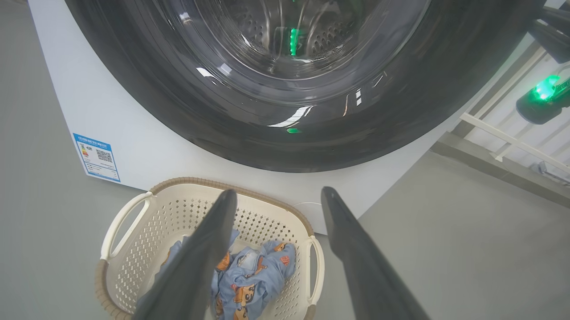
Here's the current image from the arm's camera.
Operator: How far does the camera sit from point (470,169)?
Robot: About 133.0cm from the camera.
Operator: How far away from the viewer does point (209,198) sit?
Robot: Looks like 41.7cm.
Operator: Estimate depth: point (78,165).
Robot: Estimated at 47.8cm.
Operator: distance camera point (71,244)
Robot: Close to 37.5cm.
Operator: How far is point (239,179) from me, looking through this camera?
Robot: Roughly 42.8cm from the viewpoint.
